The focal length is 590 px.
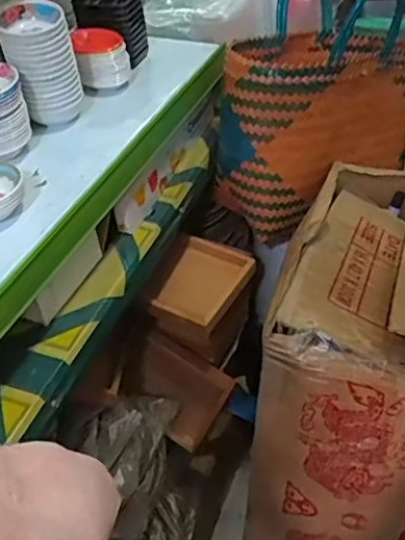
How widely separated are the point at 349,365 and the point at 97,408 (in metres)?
0.416

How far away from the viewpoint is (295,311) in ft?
2.392

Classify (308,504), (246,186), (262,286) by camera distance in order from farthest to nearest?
(262,286), (246,186), (308,504)

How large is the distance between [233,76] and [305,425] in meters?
0.523

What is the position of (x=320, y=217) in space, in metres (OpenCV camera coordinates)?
(0.175, -0.077, 0.869)

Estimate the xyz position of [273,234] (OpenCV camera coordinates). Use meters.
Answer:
(0.120, -0.060, 0.994)

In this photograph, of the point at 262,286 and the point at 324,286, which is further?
the point at 262,286

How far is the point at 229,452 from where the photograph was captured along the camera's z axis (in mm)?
1315

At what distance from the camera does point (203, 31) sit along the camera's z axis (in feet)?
3.698

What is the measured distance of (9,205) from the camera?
0.692 meters

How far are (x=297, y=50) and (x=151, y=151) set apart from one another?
1.202ft

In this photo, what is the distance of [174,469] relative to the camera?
1195 mm

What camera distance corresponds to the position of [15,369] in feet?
2.344

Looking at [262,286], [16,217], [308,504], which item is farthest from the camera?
[262,286]

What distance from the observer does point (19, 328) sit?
0.734m

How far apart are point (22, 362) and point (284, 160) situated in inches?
19.24

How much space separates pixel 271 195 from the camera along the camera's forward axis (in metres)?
0.954

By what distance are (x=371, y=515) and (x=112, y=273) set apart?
502 millimetres

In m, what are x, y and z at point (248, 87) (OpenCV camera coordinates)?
(0.068, -0.272, 0.871)

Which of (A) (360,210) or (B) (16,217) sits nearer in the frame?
(B) (16,217)

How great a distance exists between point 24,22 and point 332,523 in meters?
0.827

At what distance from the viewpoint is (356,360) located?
27.27 inches

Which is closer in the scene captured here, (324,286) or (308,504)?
(324,286)
